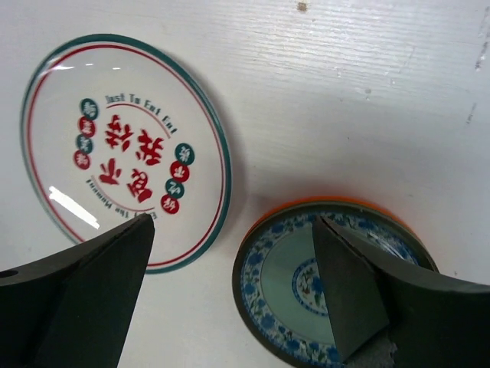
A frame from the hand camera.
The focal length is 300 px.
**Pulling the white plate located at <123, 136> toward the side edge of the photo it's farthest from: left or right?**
Right

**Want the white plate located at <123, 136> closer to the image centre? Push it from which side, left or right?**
Left

